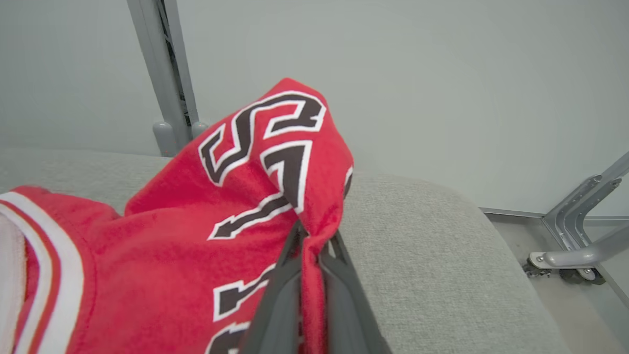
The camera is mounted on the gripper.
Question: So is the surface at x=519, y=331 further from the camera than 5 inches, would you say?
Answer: Yep

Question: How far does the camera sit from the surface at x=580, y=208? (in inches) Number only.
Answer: 25.8

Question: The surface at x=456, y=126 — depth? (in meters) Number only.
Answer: 0.553

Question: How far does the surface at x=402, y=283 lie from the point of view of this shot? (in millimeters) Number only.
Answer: 223

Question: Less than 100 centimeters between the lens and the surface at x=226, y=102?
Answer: Yep

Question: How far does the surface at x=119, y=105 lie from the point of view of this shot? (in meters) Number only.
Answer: 0.476

